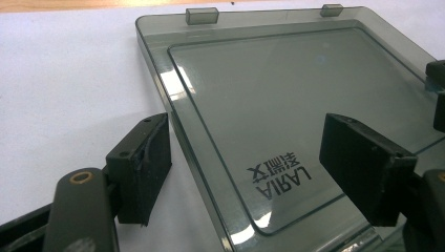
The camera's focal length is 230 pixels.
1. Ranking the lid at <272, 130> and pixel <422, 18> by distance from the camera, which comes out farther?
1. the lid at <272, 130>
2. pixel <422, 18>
2. pixel <422, 18>
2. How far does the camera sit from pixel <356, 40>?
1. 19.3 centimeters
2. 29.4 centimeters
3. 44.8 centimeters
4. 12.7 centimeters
1. 19.3 centimeters
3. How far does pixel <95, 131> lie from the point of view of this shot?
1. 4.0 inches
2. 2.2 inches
1. 4.0 inches
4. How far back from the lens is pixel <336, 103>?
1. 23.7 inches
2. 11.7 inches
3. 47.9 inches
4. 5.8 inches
4. 5.8 inches
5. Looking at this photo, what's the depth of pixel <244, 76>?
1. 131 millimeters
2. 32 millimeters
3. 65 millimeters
1. 131 millimeters
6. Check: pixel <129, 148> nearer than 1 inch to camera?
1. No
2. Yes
1. No
